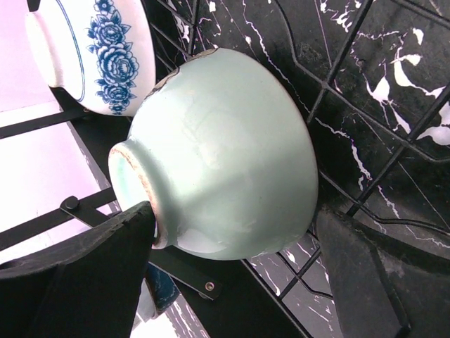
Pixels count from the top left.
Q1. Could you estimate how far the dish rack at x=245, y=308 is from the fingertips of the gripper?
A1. Right now, the dish rack is 86 millimeters from the gripper tips.

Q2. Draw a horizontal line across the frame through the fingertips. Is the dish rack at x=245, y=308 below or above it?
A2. The dish rack at x=245, y=308 appears below the fingertips in the frame.

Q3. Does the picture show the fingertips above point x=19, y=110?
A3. No.

